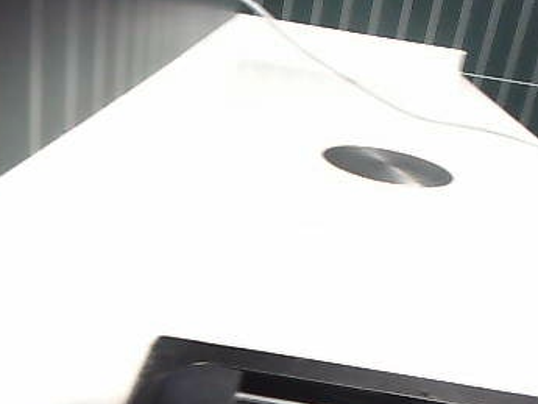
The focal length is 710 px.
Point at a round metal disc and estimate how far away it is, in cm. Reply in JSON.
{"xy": [387, 166], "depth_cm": 87.5}
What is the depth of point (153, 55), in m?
0.859
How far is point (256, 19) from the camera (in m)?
1.780
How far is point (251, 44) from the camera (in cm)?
147.2
